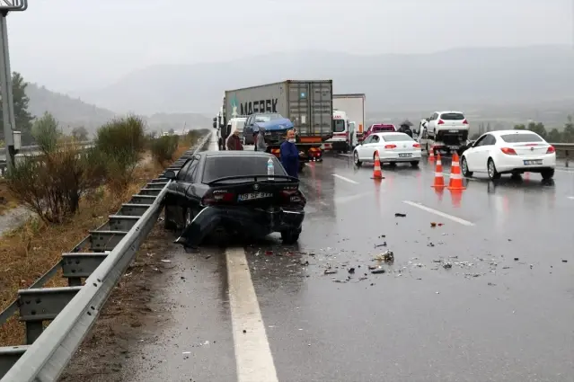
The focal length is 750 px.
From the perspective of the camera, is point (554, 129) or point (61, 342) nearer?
point (61, 342)

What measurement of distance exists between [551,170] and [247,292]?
1572cm

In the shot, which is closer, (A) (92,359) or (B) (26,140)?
(A) (92,359)

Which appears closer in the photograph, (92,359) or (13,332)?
(92,359)

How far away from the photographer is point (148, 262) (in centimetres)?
980

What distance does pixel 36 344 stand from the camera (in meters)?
3.89

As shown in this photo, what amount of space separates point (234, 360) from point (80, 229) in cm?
826

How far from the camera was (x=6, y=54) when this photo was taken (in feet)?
72.4

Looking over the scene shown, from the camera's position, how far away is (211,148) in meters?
46.7

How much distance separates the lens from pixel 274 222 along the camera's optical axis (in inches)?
418

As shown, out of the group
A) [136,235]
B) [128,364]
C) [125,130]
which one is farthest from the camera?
[125,130]

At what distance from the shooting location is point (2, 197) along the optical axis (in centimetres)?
1990

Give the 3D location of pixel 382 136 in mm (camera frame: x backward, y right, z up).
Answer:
(-30454, 3877, 2231)

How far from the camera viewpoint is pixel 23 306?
5070 millimetres

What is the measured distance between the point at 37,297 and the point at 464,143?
3626 centimetres

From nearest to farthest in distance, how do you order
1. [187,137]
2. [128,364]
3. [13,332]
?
[128,364]
[13,332]
[187,137]

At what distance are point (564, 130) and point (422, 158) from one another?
34613mm

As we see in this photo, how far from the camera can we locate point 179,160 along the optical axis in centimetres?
2076

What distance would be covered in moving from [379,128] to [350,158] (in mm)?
11265

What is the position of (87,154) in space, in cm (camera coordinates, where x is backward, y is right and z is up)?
(-1687, -450, 83)

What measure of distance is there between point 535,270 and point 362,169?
67.5ft

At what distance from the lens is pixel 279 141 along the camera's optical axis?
1184 inches

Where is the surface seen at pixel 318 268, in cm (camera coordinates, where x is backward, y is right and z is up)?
(-924, 39, -95)
